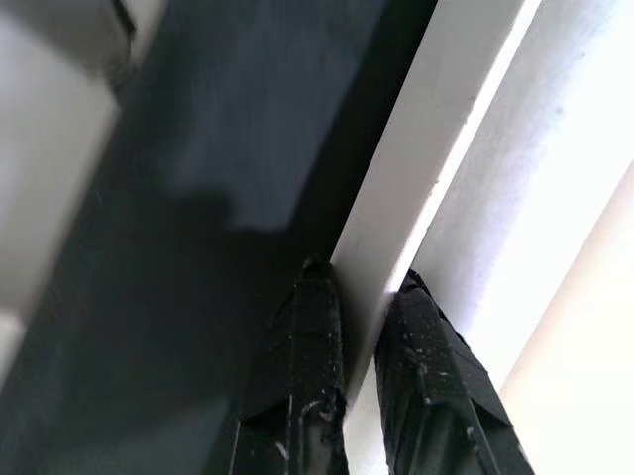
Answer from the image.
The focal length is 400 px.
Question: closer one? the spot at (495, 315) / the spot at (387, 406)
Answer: spot at (387, 406)

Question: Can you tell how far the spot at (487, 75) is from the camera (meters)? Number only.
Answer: 0.068

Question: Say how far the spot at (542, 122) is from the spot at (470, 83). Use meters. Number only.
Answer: 0.034

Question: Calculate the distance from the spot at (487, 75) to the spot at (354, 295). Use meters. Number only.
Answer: 0.047

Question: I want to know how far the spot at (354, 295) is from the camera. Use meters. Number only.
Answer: 0.082

